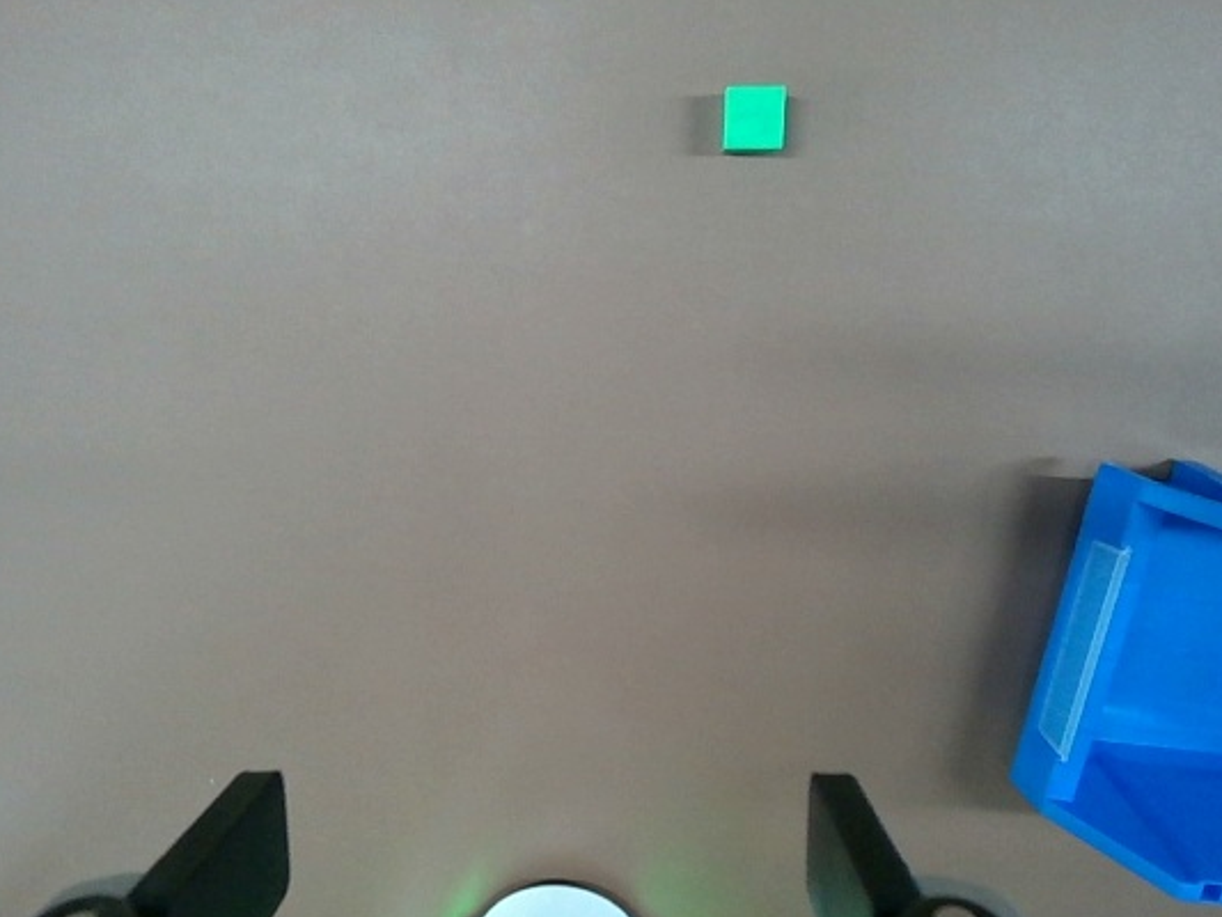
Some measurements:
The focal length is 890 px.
Would a 2 cm slot accommodate the green cube widthwise? (Y/N) Answer: N.
depth from camera for the green cube
Report lengths in cm. Round it. Leave out the unit. Answer: 53
